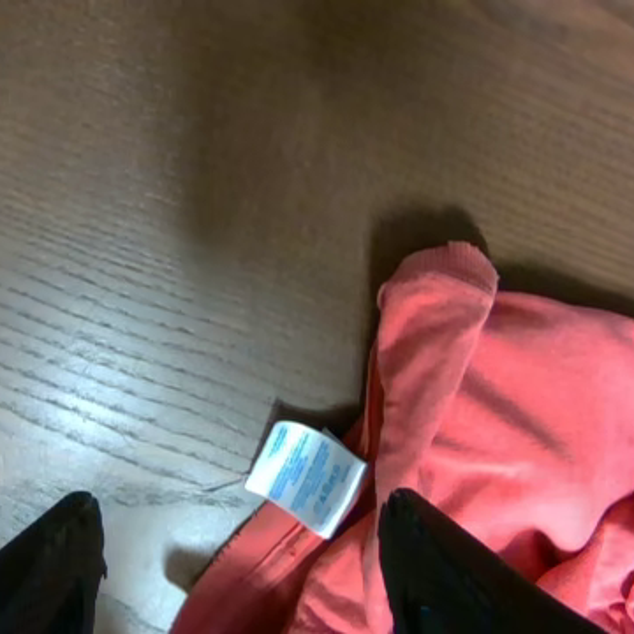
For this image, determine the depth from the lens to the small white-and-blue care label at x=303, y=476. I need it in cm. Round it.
20 centimeters.

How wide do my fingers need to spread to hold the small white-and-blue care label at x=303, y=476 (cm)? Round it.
4 centimeters.

